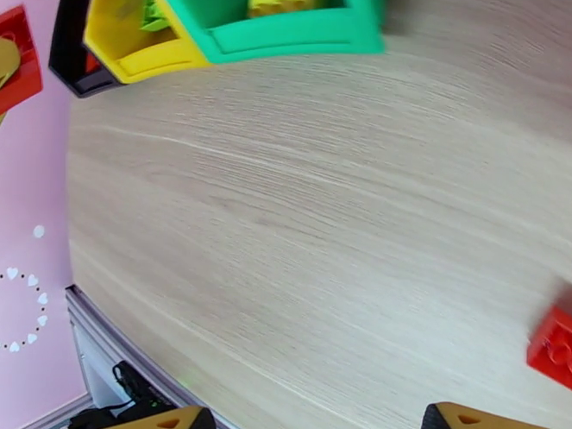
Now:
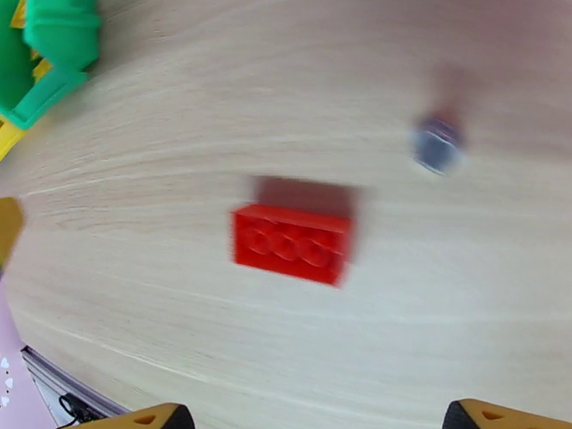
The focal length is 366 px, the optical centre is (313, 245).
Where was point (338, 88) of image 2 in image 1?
out of view
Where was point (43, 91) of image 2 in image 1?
[296, 34]
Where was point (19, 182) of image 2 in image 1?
[149, 117]
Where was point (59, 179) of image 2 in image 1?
[241, 147]
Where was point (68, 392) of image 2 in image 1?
[125, 360]
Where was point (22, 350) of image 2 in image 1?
[68, 288]
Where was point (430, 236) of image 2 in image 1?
out of view
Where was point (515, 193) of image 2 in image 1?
out of view
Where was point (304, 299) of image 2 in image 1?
[543, 396]
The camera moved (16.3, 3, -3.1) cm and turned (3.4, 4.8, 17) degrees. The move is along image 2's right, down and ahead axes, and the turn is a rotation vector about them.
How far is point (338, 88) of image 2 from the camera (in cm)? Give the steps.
In image 1: out of view, so can't triangulate
Estimated depth ≈ 17.5 cm
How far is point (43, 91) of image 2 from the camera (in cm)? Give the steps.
In image 1: (296, 34)
Lens distortion: too large to triangulate
Estimated depth ≈ 20.8 cm
